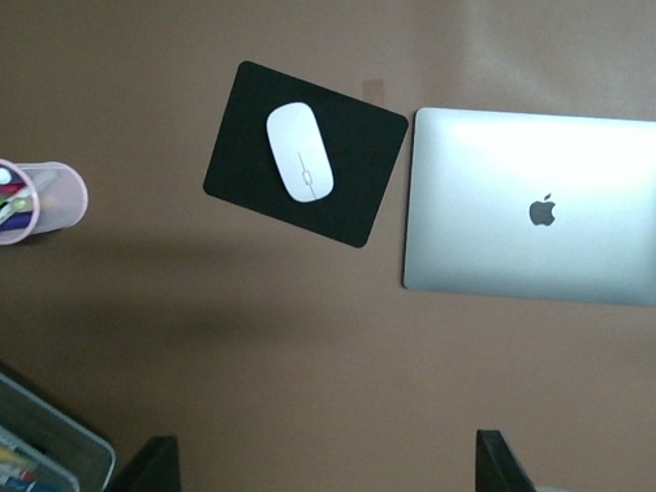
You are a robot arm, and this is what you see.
Give me the range from the camera to the surface at 346,464. [cm]
64.6
is the surface at 535,156 closer than 20 centimeters to the camera
no
how far away is the surface at 620,113 from the camera in this shot
[cm]
54.3
